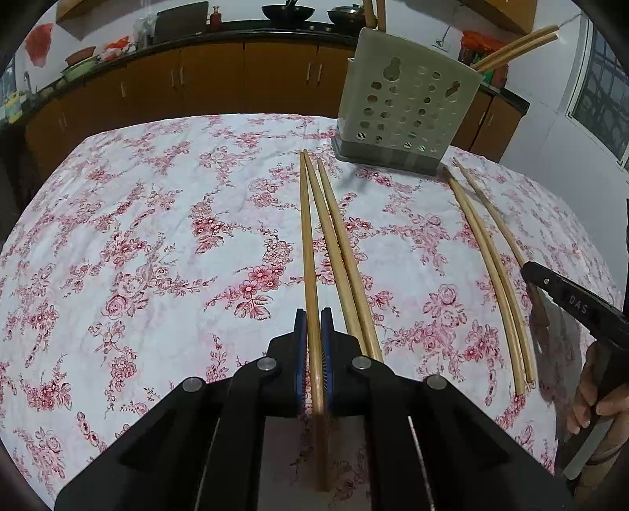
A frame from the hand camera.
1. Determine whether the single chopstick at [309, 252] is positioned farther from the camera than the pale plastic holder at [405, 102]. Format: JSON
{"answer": false}
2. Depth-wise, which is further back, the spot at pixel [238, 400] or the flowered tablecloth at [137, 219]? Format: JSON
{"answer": "flowered tablecloth at [137, 219]"}
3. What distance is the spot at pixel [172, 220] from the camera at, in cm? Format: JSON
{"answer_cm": 16.3}
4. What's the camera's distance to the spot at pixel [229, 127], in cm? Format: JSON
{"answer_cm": 26.9}
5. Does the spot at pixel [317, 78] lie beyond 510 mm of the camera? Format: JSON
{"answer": true}
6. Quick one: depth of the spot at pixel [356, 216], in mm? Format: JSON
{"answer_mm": 191}
